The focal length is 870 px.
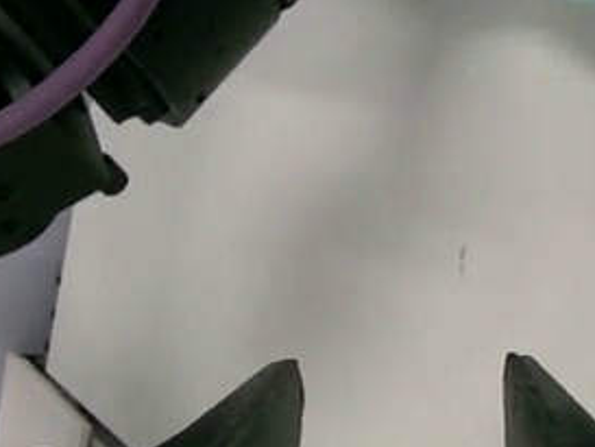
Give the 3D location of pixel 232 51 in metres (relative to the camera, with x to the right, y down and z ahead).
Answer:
(-0.018, -0.050, 0.262)

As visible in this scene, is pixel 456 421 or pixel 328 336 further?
pixel 328 336

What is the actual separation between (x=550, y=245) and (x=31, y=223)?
0.585ft

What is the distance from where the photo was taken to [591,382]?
0.955 ft

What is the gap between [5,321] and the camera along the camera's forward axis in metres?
0.778

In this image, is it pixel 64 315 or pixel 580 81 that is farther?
pixel 64 315

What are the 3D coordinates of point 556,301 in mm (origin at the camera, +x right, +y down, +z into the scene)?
(96, 29, 309)

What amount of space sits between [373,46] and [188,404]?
24.6 cm

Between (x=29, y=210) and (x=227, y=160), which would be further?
(x=227, y=160)

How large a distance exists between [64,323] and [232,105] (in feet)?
0.907

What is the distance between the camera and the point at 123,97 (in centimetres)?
25.9

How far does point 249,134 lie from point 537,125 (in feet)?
0.707

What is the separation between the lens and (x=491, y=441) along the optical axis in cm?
32.7

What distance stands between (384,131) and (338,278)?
0.243 feet

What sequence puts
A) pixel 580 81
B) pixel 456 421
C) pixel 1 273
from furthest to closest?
pixel 1 273 → pixel 456 421 → pixel 580 81

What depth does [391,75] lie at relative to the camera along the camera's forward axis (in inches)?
15.96

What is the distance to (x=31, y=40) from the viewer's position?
0.236m

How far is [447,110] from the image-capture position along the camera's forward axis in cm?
37.0

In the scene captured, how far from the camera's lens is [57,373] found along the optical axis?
2.334ft

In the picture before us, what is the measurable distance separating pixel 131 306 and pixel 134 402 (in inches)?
2.57

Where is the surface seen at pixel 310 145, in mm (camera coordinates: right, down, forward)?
(8, -40, 454)

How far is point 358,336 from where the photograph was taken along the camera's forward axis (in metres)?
0.403

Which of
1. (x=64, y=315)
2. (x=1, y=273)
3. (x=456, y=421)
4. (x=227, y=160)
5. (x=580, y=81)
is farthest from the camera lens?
(x=1, y=273)
